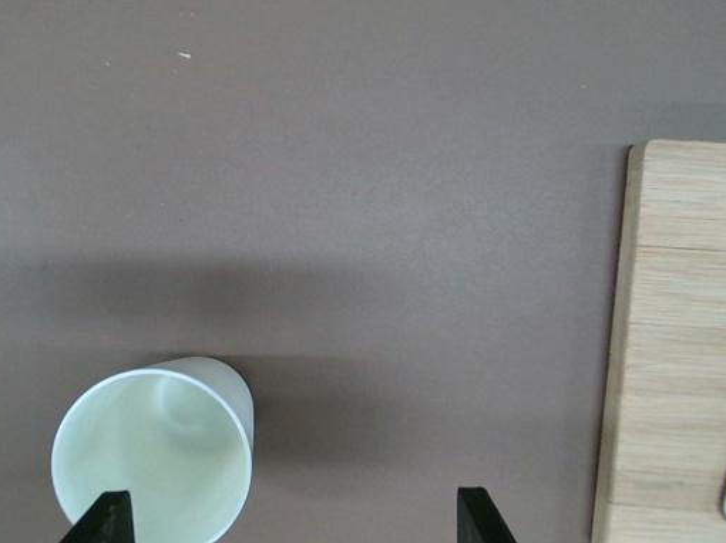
the cup seen at <164, 429> distance from fingertips (cm) = 14
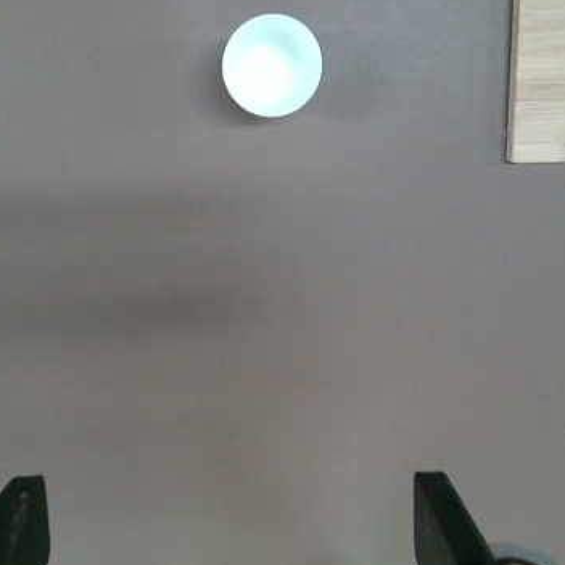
the cup seen at <272, 55> distance from fingertips (cm) = 41
